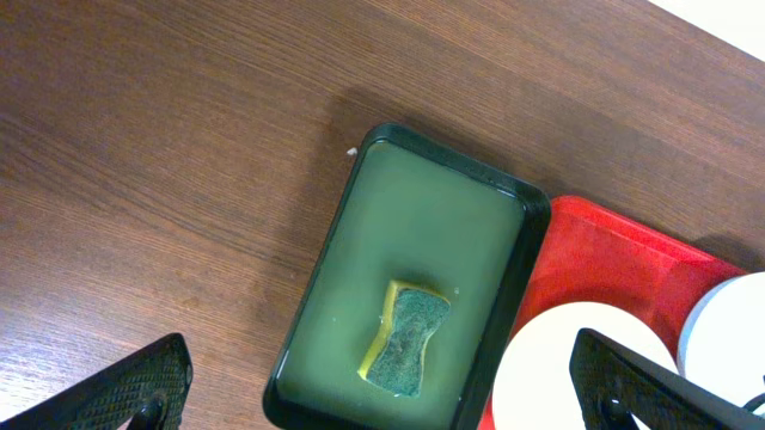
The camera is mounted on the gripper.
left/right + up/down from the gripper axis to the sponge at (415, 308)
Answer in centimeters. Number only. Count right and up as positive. (2.8, -15.3)
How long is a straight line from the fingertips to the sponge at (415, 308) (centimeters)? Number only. 25.6
